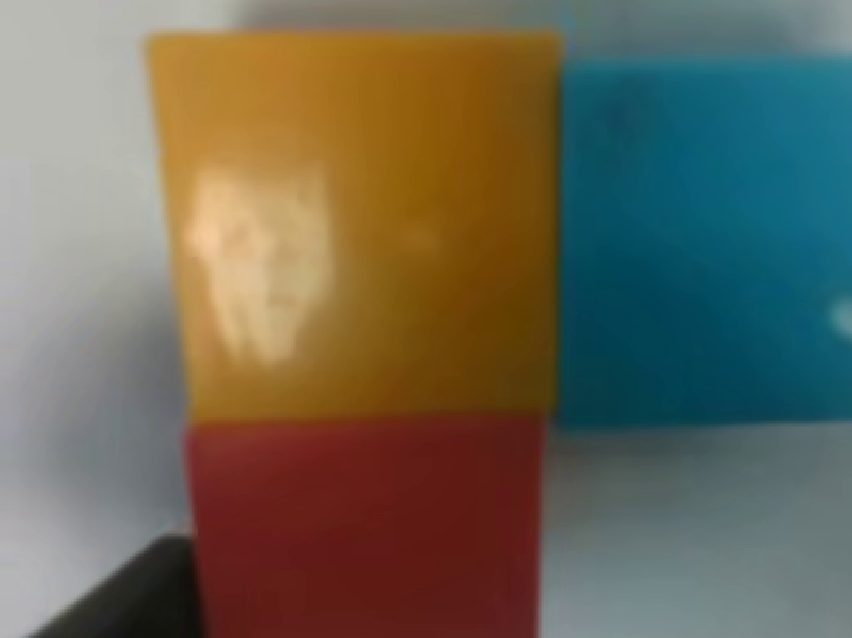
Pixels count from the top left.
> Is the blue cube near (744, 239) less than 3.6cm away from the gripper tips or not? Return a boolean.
False
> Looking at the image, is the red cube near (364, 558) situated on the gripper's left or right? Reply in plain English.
Relative to my fingers, the red cube near (364, 558) is on my left.
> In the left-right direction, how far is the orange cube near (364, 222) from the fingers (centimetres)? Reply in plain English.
Seen from the wrist camera, the orange cube near (364, 222) is offset from the fingertips by 1.7cm left.
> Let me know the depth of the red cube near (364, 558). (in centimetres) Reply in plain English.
In this image, the depth of the red cube near (364, 558) is roughly 10.9cm.
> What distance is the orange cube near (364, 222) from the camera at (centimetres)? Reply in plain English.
The camera is separated from the orange cube near (364, 222) by 9.9cm.
